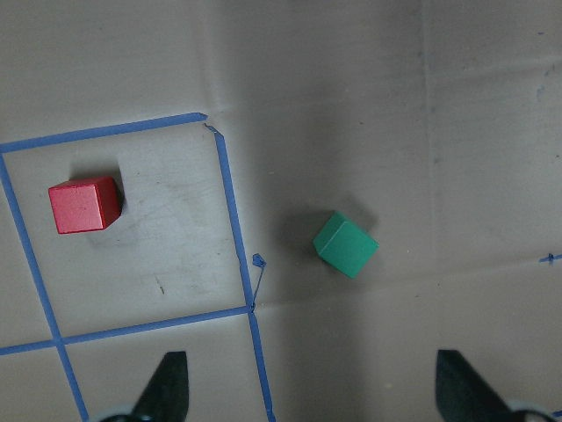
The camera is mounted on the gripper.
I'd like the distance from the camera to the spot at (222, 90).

Around 43.8 centimetres.

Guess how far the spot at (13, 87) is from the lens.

Somewhere near 42.1 centimetres.

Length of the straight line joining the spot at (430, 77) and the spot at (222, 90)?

22.9 centimetres or so.

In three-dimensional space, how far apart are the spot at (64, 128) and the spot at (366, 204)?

That's roughly 34.6 centimetres.

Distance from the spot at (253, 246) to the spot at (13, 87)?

Just about 30.5 centimetres.

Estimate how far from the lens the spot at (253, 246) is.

Around 48.6 centimetres.

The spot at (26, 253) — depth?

It's 46.8 centimetres away.

